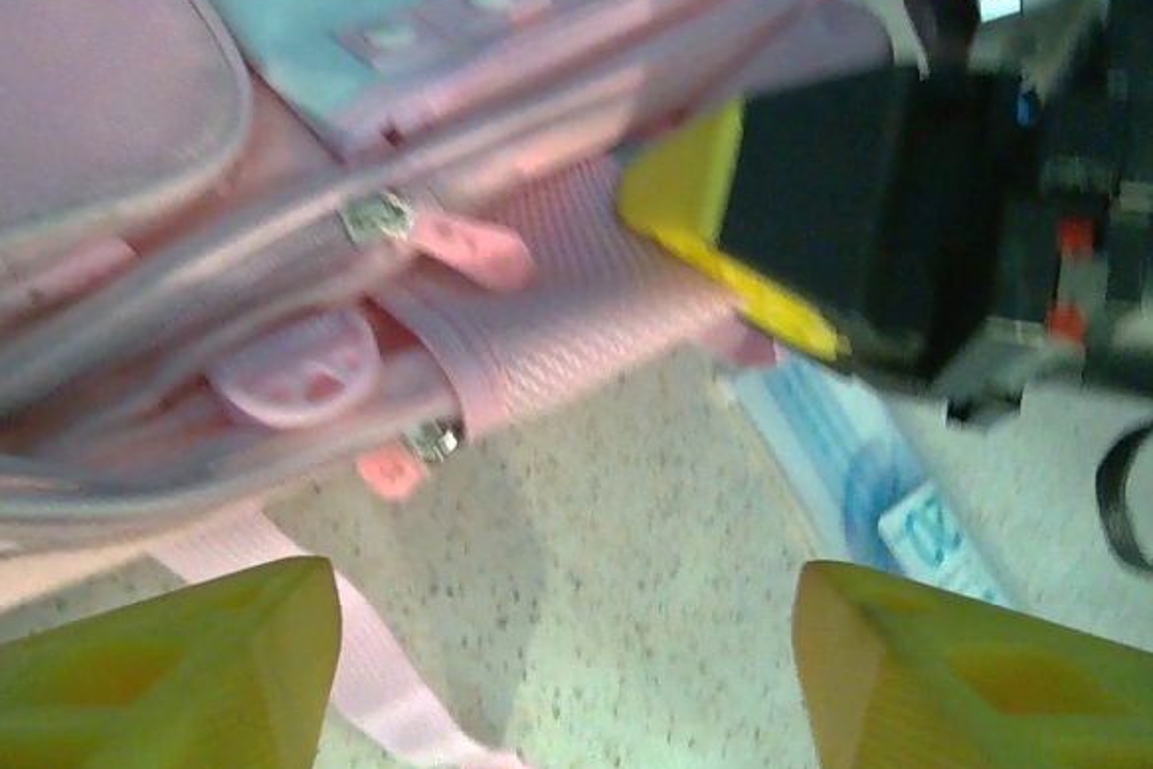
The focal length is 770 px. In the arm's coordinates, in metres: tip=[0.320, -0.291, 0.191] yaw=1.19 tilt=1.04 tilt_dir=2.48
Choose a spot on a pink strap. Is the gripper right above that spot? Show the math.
Pink strap: pixel (380, 694)
Going straight down, the gripper lands at: (322, 681)
Error right in the image ≈ 0.015 m
Error up in the image ≈ -0.004 m
Image right, in the arm's axes = (cos(yaw), sin(yaw)) = (cos(1.19), sin(1.19)) = (0.372, 0.928)
Image up, in the arm's axes = (-sin(yaw), cos(yaw)) = (-0.928, 0.372)
Move = error right × image right + error up × image up = 0.015 × (0.372, 0.928) + (-0.004) × (-0.928, 0.372) = (0.009, 0.012) m
Target = tip + move = (0.320, -0.291) + (0.009, 0.012) = (0.329, -0.279) m
Distance to move = √(0.009² + 0.012²) = 0.015 m
Lined up (within 0.02 m)? 0.015 < 0.02, so yes
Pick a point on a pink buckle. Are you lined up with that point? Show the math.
Pink buckle: pixel (313, 368)
Going straight down, the gripper lands at: (322, 681)
Error right in the image ≈ -0.028 m
Error up in the image ≈ 0.053 m
Image right, in the arm's axes = (cos(yaw), sin(yaw)) = (cos(1.19), sin(1.19)) = (0.372, 0.928)
Image up, in the arm's axes = (-sin(yaw), cos(yaw)) = (-0.928, 0.372)
Move = error right × image right + error up × image up = -0.028 × (0.372, 0.928) + 0.053 × (-0.928, 0.372) = (-0.060, -0.006) m
Target = tip + move = (0.320, -0.291) + (-0.060, -0.006) = (0.260, -0.297) m
Distance to move = √((-0.060)² + (-0.006)²) = 0.060 m
Lined up (within 0.02 m)? 0.060 ≥ 0.02, so no
